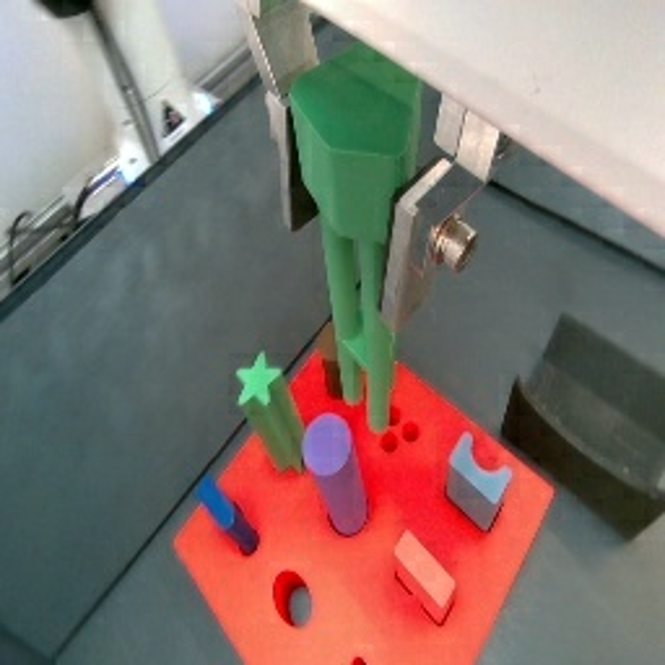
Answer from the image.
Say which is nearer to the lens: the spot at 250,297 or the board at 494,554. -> The board at 494,554
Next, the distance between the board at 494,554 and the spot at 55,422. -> Roughly 39.4 centimeters
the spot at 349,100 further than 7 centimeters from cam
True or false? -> True
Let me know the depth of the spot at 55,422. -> Roughly 37.9 centimeters
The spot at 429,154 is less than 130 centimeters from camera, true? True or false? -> True
